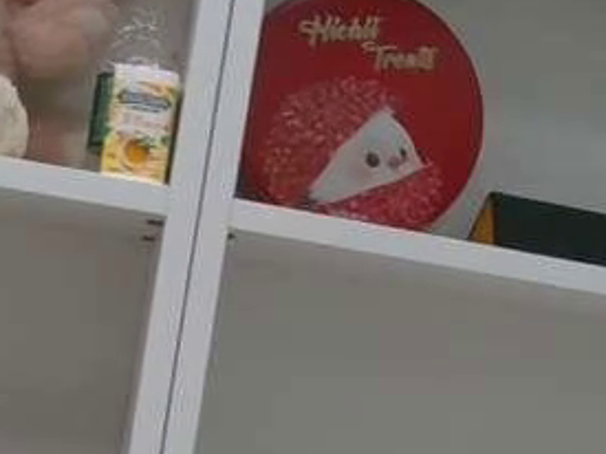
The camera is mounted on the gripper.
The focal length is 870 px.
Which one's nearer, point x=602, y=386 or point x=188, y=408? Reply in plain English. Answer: That would be point x=188, y=408.
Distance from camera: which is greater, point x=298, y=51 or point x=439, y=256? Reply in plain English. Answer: That would be point x=298, y=51.
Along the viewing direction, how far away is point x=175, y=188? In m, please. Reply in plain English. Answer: 0.522 meters from the camera.
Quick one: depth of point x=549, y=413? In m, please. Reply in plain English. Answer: Close to 0.818 meters.
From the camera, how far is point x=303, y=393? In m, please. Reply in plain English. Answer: Roughly 0.769 meters from the viewpoint.
